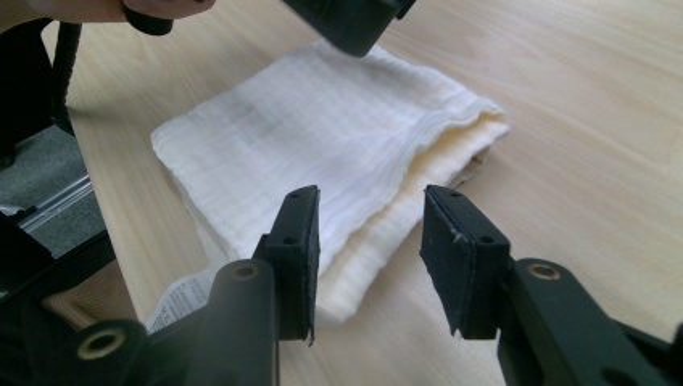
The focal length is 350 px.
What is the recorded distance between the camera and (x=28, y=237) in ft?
1.32

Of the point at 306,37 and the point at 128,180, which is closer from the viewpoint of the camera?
the point at 128,180

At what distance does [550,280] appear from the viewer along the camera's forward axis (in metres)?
0.06

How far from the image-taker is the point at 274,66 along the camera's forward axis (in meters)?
0.22

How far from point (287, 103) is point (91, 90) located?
0.20 meters

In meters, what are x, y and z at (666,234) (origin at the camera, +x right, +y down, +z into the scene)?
(0.132, 0.017, 0.141)

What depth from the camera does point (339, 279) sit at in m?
0.14

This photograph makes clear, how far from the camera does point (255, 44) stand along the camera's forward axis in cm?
27.5

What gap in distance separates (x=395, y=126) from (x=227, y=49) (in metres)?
0.18

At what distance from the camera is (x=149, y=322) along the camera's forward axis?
158 millimetres

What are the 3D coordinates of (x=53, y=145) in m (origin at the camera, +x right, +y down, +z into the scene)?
(-1.149, -0.189, 1.391)

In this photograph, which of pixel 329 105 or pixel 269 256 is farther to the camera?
pixel 329 105

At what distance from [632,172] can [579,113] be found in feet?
0.13

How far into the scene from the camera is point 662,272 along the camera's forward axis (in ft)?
0.44

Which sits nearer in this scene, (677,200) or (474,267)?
(474,267)

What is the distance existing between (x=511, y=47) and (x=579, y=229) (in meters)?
0.13

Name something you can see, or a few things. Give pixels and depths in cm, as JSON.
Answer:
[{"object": "cloth", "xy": [322, 137], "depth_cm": 18.6}]

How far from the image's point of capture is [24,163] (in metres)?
1.37
